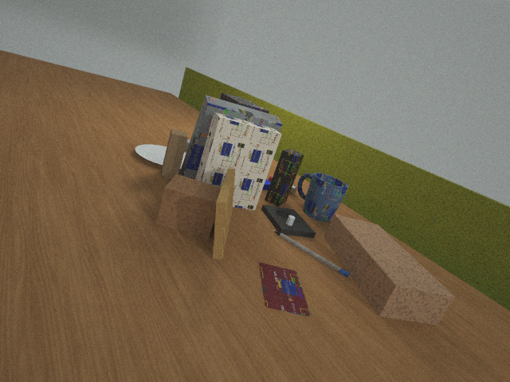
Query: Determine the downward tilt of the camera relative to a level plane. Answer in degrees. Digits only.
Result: 19
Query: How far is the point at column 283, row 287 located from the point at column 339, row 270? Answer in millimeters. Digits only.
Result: 120
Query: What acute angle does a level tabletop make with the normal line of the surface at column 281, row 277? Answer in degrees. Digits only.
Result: 90
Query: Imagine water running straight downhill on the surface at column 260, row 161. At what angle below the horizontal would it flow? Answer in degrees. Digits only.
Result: 90
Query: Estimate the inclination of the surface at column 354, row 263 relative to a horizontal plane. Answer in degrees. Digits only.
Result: 90
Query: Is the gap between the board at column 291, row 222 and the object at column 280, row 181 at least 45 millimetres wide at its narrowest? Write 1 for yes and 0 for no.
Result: 0
